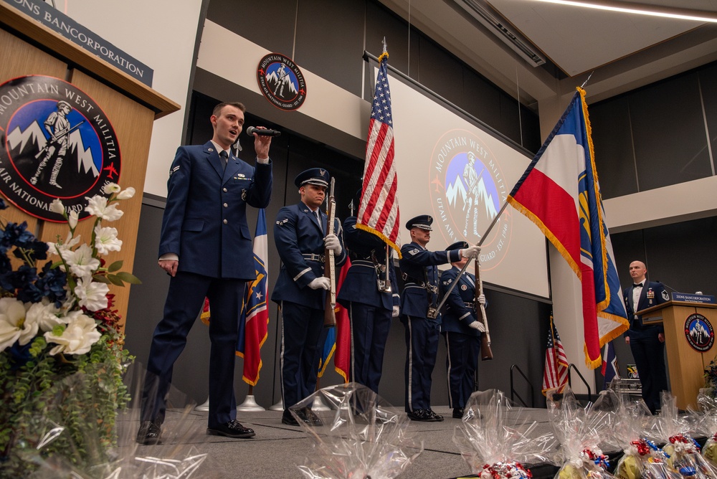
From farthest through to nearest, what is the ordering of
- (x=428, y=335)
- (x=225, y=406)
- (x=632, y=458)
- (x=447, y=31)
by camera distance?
(x=447, y=31) > (x=428, y=335) > (x=225, y=406) > (x=632, y=458)

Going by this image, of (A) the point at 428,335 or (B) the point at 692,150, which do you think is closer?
(A) the point at 428,335

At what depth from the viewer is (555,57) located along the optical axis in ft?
22.1

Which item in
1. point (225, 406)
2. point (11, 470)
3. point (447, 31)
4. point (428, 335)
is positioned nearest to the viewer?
point (11, 470)

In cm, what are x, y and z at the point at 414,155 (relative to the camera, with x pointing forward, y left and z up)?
(459, -51, 76)

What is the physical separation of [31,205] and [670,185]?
7.57 metres

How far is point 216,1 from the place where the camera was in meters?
3.97

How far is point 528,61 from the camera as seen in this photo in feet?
22.4

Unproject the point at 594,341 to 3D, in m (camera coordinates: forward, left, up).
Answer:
(2.48, -1.16, -0.50)

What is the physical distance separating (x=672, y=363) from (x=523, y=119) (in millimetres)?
4893

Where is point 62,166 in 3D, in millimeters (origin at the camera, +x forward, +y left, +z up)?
(1052, 617, 152)

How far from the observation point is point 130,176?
1.21 meters

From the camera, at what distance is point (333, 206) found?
2.74m

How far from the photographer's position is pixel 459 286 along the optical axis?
12.3ft

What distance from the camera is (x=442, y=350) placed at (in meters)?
5.52

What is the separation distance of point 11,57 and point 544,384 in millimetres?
6385

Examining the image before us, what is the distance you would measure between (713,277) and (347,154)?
5.23 metres

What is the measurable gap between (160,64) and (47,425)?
2474mm

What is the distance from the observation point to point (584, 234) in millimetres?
2758

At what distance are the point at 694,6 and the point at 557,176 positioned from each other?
4.36m

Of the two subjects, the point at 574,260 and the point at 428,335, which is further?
the point at 428,335

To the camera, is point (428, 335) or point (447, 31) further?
point (447, 31)

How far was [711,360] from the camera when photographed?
3809 mm
